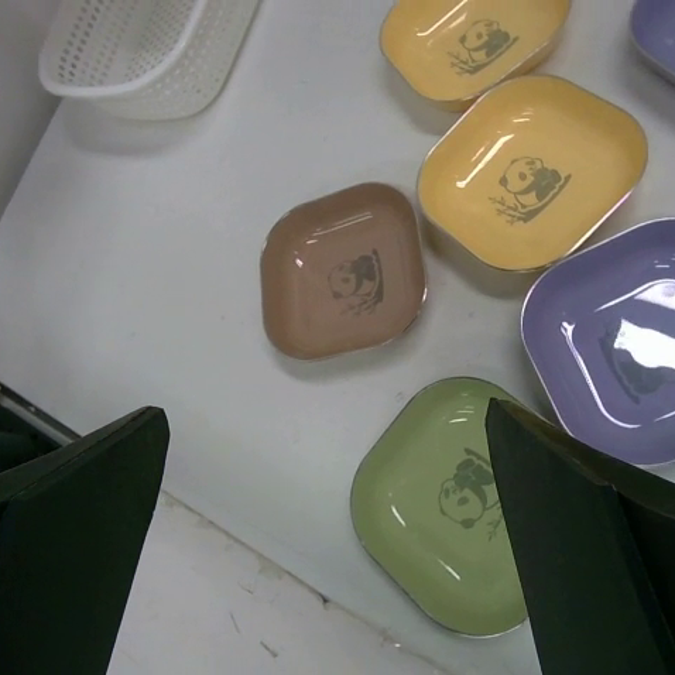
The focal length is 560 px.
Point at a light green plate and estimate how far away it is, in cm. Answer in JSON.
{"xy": [422, 502], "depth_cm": 39.3}
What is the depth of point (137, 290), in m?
0.586
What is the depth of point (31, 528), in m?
0.086
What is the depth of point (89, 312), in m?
0.608
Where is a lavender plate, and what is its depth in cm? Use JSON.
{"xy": [658, 332], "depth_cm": 36.2}
